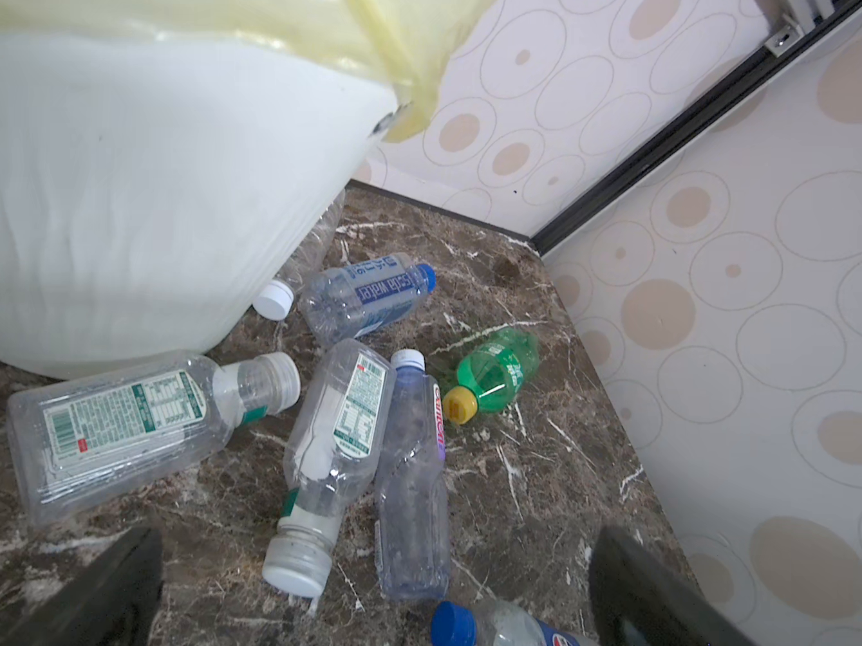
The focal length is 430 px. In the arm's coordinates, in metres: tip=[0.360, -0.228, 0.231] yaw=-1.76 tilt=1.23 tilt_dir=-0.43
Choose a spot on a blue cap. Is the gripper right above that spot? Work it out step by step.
Blue cap: at (454, 630)
Where the gripper would land: (146, 639)
Gap right in the image ≈ 0.187 m
Gap up in the image ≈ 0.007 m
Image right, in the arm's axes = (cos(yaw), sin(yaw)) = (cos(-1.76), sin(-1.76)) = (-0.188, -0.982)
Image up, in the arm's axes = (-sin(yaw), cos(yaw)) = (0.982, -0.188)
Move = gap right × image right + gap up × image up = 0.187 × (-0.188, -0.982) + 0.007 × (0.982, -0.188) = (-0.028, -0.185) m
New position = tip + move = (0.360, -0.228) + (-0.028, -0.185) = (0.332, -0.413) m
Length of the move = √((-0.028)² + (-0.185)²) = 0.187 m
Lined up (within 0.02 m)? 0.187 ≥ 0.02, so no
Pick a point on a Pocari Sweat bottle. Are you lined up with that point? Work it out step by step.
Pocari Sweat bottle: at (411, 491)
Where the gripper would land: (146, 639)
Gap right in the image ≈ 0.146 m
Gap up in the image ≈ 0.083 m
Image right, in the arm's axes = (cos(yaw), sin(yaw)) = (cos(-1.76), sin(-1.76)) = (-0.188, -0.982)
Image up, in the arm's axes = (-sin(yaw), cos(yaw)) = (0.982, -0.188)
Move = gap right × image right + gap up × image up = 0.146 × (-0.188, -0.982) + 0.083 × (0.982, -0.188) = (0.054, -0.159) m
New position = tip + move = (0.360, -0.228) + (0.054, -0.159) = (0.414, -0.387) m
Length of the move = √(0.054² + (-0.159)²) = 0.168 m
Lined up (within 0.02 m)? 0.168 ≥ 0.02, so no
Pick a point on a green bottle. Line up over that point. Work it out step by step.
Green bottle: at (492, 373)
Where the gripper would land: (146, 639)
Gap right in the image ≈ 0.251 m
Gap up in the image ≈ 0.206 m
Image right, in the arm's axes = (cos(yaw), sin(yaw)) = (cos(-1.76), sin(-1.76)) = (-0.188, -0.982)
Image up, in the arm's axes = (-sin(yaw), cos(yaw)) = (0.982, -0.188)
Move = gap right × image right + gap up × image up = 0.251 × (-0.188, -0.982) + 0.206 × (0.982, -0.188) = (0.155, -0.285) m
New position = tip + move = (0.360, -0.228) + (0.155, -0.285) = (0.515, -0.513) m
Length of the move = √(0.155² + (-0.285)²) = 0.324 m
Lined up already (within 0.02 m)? 0.324 ≥ 0.02, so no
